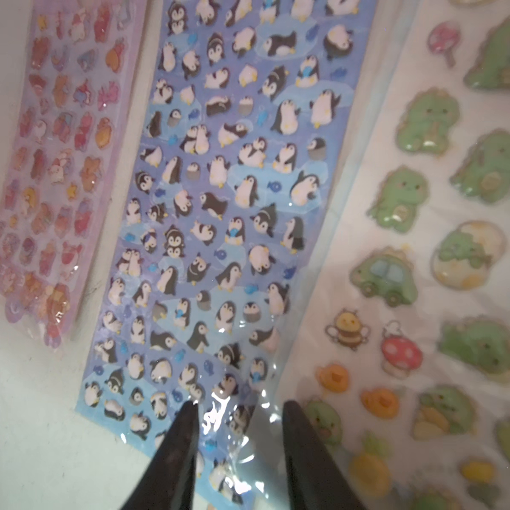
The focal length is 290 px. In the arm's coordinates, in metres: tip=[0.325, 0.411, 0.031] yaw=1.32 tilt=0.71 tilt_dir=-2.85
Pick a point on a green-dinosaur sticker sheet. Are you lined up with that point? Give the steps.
Green-dinosaur sticker sheet: pixel (471, 372)
Going straight down, the gripper lands at: (258, 401)
Offset right in the picture ~ 0.068 m
Offset up in the picture ~ 0.017 m
Picture right, in the arm's axes = (cos(yaw), sin(yaw)) = (cos(1.32), sin(1.32)) = (0.248, 0.969)
Picture up, in the arm's axes = (-sin(yaw), cos(yaw)) = (-0.969, 0.248)
Move = offset right * picture right + offset up * picture up = 0.068 * (0.248, 0.969) + 0.017 * (-0.969, 0.248) = (0.000, 0.070) m
Target = tip + move = (0.325, 0.411) + (0.000, 0.070) = (0.325, 0.481) m
Distance to move = sqrt(0.000**2 + 0.070**2) = 0.070 m
Lined up (within 0.02 m)? 0.070 >= 0.02, so no
